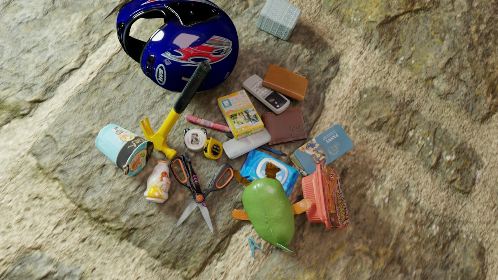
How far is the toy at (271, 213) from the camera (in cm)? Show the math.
Edge pixels: (234, 170), (292, 252)
Physical span ≈ 26.0 cm
Span in pixels = √((292 − 234)² + (252 − 170)²) = 100 px
Focal length ≈ 360 px
Distance from the camera = focal length × physical span ÷ span in pixels = 360 × 26.0 ÷ 100 = 93.6 cm
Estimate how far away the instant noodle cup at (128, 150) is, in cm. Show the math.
Edge pixels: (96, 137), (147, 162)
Physical span ≈ 14.9 cm
Span in pixels = √((147 − 96)² + (162 − 137)²) = 57 px
Distance from the camera = focal length × physical span ÷ span in pixels = 360 × 14.9 ÷ 57 = 94.1 cm
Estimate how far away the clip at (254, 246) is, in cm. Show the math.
Edge pixels: (249, 237), (254, 258)
Physical span ≈ 5.8 cm
Span in pixels = √((254 − 249)² + (258 − 237)²) = 22 px
Distance from the camera = focal length × physical span ÷ span in pixels = 360 × 5.8 ÷ 22 = 94.9 cm
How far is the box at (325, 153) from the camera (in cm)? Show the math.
Edge pixels: (295, 168), (347, 134)
Physical span ≈ 17.8 cm
Span in pixels = √((347 − 295)² + (168 − 134)²) = 62 px
Distance from the camera = focal length × physical span ÷ span in pixels = 360 × 17.8 ÷ 62 = 103.4 cm
